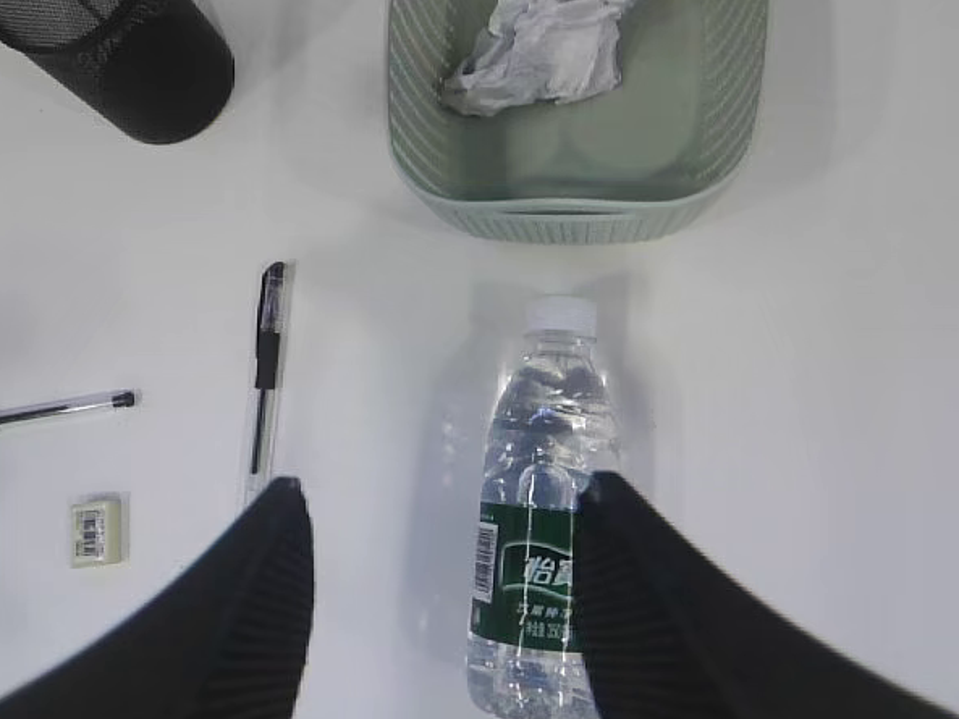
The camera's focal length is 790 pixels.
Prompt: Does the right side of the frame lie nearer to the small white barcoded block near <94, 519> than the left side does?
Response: no

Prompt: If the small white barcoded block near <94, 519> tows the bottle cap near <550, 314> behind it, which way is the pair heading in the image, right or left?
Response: left

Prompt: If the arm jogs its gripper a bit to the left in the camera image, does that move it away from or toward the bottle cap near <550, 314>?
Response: away from

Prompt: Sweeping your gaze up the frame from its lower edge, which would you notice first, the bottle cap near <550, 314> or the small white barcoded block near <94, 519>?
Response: the small white barcoded block

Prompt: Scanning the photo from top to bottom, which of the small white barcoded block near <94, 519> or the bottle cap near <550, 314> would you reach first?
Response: the bottle cap

